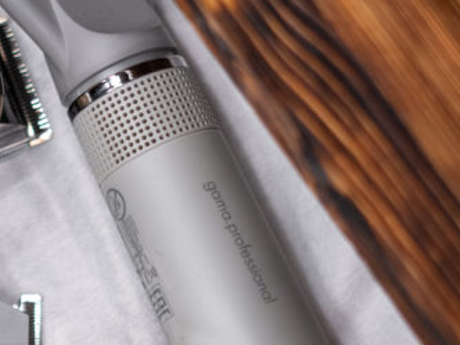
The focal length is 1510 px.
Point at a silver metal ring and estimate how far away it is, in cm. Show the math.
Location: (124, 79)
Opposite edges: (69, 104), (180, 54)
Size in the image = √((180 - 69)² + (104 - 54)²) = 122 px
Physical size ≈ 4.4 cm
Depth = focal length · physical size / size in the image = 1510 · 4.4 / 122 = 54.5 cm
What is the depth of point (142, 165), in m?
0.53
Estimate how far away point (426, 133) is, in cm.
42.4
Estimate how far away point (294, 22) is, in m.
0.43
